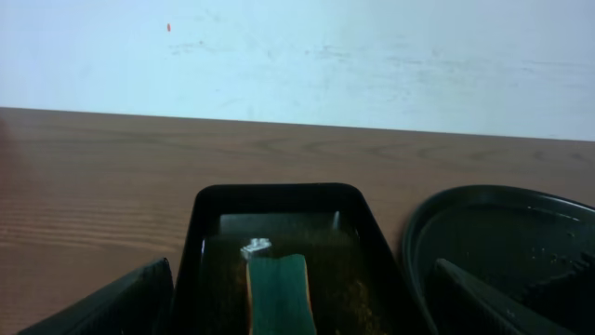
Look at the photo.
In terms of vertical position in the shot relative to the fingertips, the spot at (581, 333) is further down.
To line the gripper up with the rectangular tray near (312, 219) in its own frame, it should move 16 millimeters to the right and 144 millimeters down.
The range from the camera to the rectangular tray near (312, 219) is 365 millimeters.
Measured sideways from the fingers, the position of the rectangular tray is 16 millimeters to the right.
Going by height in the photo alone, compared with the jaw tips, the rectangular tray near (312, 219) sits higher.
